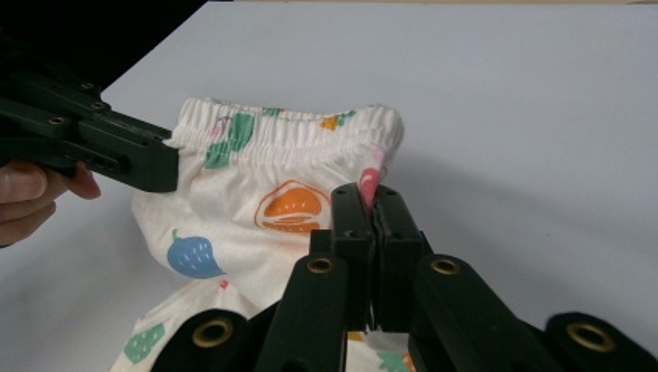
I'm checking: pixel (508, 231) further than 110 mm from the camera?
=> Yes.
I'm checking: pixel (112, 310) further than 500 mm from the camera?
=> No.
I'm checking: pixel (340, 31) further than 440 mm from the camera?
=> No.
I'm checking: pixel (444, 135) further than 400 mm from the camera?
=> No.
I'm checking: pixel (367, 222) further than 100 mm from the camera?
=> No.
